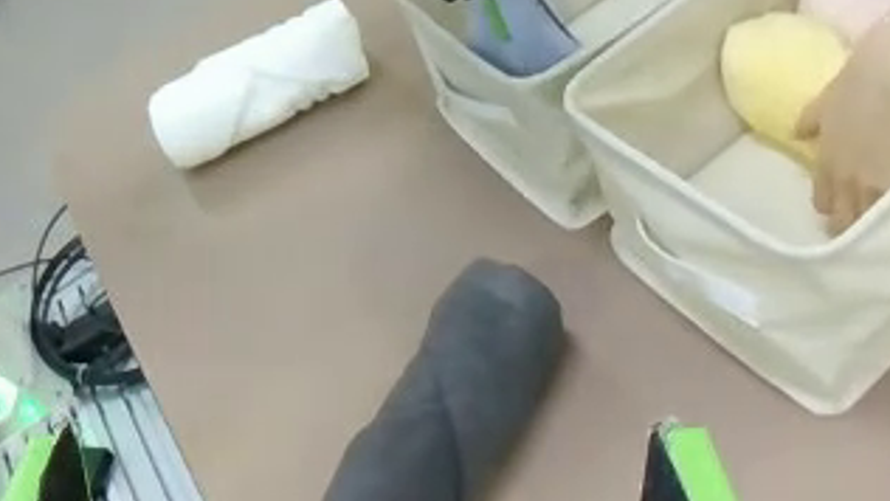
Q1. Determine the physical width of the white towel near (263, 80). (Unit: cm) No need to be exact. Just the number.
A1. 9

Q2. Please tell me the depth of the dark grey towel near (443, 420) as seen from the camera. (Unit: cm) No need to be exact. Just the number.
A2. 58

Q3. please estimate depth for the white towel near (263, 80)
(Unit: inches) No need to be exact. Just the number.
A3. 37

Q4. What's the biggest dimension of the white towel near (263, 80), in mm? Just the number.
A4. 211

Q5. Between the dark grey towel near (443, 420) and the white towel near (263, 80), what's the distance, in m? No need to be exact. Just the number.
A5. 0.44

